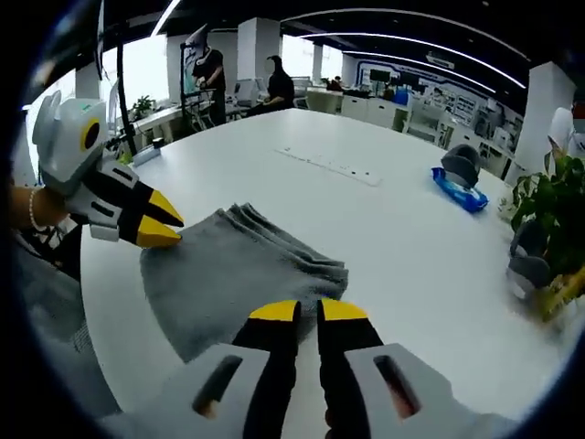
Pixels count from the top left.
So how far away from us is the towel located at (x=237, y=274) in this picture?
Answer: roughly 183 millimeters
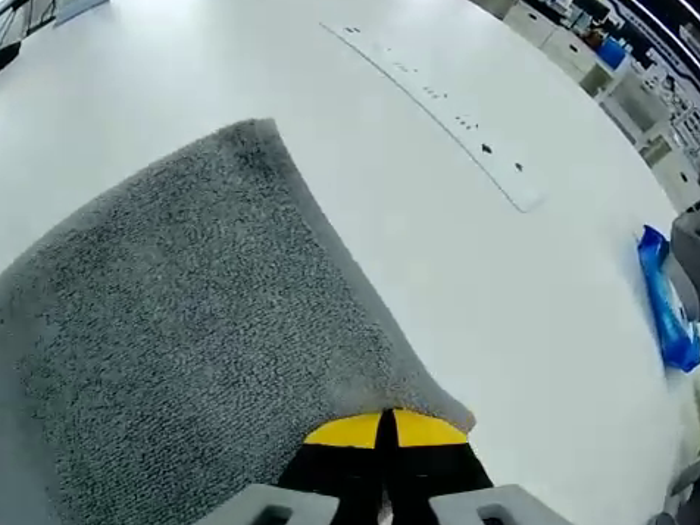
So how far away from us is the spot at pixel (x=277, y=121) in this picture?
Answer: roughly 184 millimeters
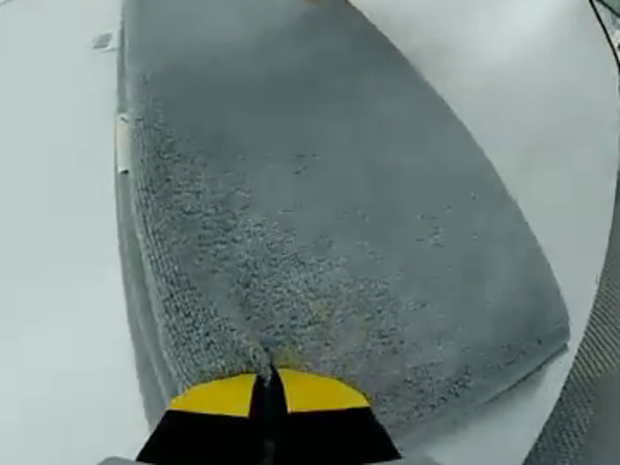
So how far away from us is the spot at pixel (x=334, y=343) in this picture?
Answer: roughly 120 millimeters
